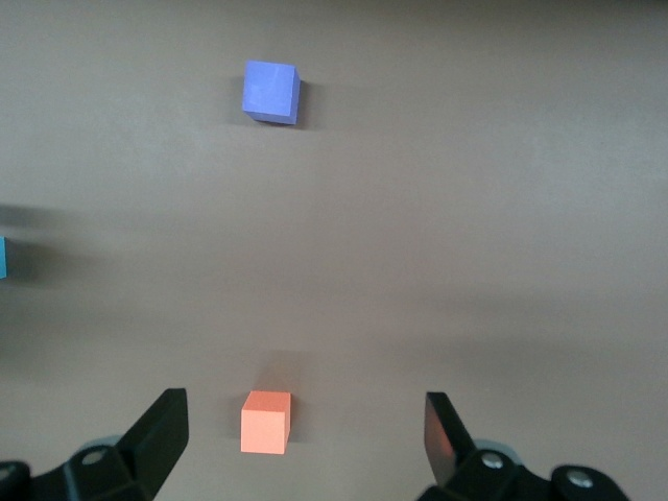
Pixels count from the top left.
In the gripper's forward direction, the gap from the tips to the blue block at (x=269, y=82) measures 35.5 cm.
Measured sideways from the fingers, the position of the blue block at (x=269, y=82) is 6.7 cm to the left.
